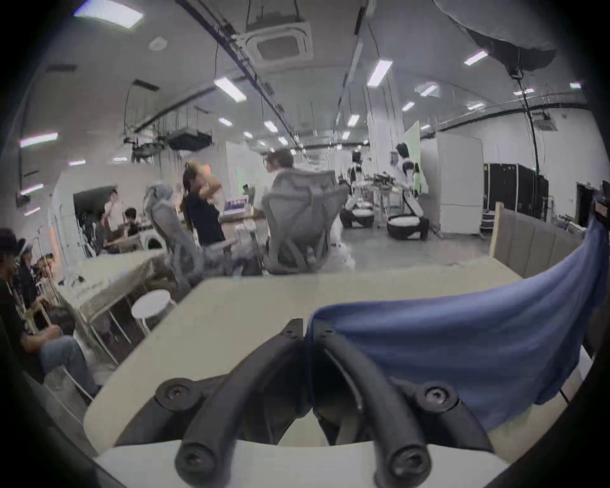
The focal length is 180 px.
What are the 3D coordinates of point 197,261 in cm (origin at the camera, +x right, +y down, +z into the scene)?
(-76.1, 12.3, 112.8)

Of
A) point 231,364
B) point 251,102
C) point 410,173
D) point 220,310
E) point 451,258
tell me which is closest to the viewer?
point 231,364

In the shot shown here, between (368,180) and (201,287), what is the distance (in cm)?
327.8

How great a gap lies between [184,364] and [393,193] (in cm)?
361.1

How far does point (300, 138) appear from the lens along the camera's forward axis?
6.859 m

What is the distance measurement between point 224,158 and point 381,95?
19.124 ft

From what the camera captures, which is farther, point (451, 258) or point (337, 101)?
point (337, 101)

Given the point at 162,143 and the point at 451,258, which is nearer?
the point at 451,258

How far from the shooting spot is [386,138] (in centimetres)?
465.2

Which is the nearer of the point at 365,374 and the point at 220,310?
the point at 365,374

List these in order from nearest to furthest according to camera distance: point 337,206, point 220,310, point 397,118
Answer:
point 220,310, point 337,206, point 397,118

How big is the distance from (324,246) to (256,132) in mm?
7783

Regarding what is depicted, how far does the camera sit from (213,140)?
569.5 centimetres

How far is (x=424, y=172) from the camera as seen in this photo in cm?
283.8

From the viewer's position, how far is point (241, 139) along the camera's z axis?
679.5 centimetres

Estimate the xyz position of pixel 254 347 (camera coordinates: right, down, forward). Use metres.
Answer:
(-0.176, 0.356, 0.544)

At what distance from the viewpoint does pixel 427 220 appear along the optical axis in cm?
245.8

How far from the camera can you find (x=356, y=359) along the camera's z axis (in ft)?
0.233

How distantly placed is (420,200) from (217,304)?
12.430ft

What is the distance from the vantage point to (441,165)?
220.5 cm

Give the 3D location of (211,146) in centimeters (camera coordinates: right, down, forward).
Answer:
(-354.8, -367.1, 558.1)

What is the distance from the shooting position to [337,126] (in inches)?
253.59

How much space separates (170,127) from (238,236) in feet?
23.147
